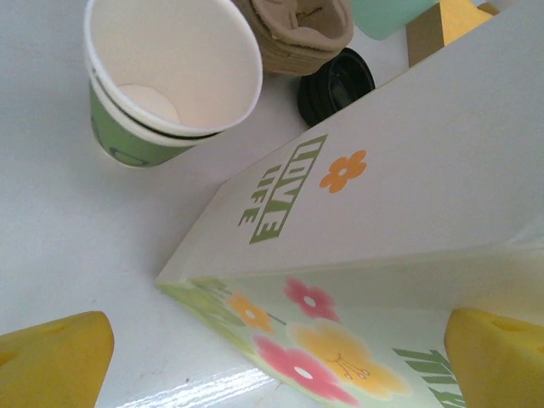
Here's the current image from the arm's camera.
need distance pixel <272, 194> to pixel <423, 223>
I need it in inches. approximately 3.9 inches
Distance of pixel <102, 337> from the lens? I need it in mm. approximately 91 millimeters
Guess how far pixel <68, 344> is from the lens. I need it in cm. approximately 7.7 centimeters
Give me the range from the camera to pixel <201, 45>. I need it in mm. approximately 209 millimeters
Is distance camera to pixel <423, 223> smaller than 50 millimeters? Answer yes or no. no
